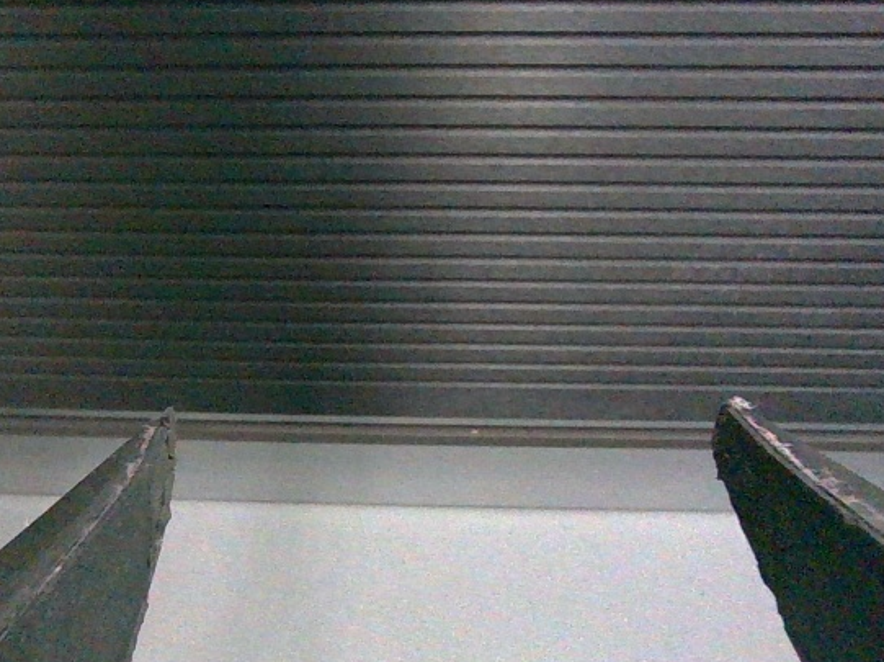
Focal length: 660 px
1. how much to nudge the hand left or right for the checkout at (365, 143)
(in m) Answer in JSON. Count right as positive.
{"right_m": -0.025}
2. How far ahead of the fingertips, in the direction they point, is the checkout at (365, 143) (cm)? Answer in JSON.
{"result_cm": 41.9}
